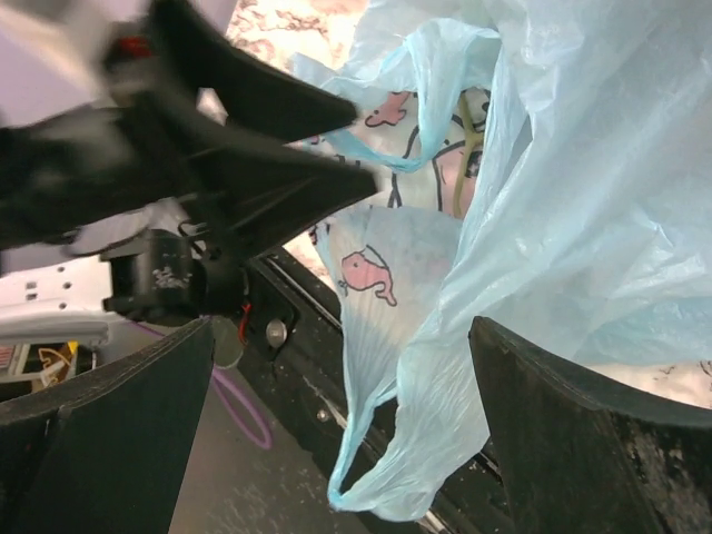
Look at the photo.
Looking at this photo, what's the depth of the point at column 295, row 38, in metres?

approx. 0.50 m

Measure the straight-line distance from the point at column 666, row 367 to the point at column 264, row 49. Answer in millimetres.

approx. 520 mm

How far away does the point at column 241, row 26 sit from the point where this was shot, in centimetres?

approx. 56 cm

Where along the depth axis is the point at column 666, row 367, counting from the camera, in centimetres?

approx. 27 cm

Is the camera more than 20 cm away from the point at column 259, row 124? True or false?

true

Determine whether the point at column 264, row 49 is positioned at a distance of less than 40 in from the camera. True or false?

true

